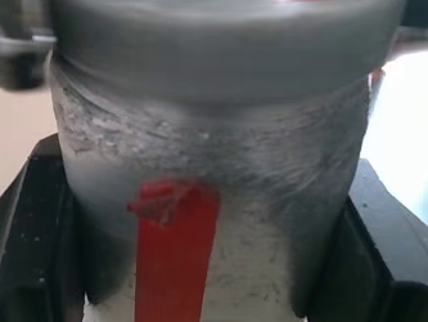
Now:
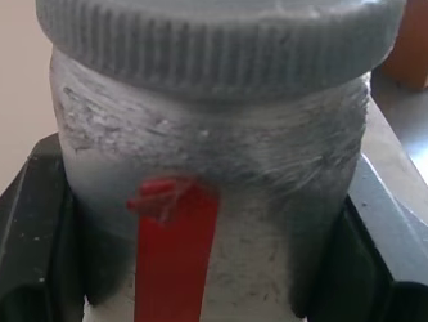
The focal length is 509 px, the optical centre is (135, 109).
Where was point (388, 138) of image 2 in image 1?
hidden
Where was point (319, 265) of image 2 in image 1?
on the gripper
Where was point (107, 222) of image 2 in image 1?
on the gripper
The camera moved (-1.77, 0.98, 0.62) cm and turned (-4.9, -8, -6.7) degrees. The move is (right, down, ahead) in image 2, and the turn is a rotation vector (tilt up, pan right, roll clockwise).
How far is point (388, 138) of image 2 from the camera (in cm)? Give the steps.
Same point in image 1: hidden, so can't triangulate
Depth by eye: about 33.0 cm
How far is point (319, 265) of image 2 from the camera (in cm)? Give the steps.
Same point in image 1: it moves with the camera, so can't triangulate
Depth by eye: about 7.4 cm
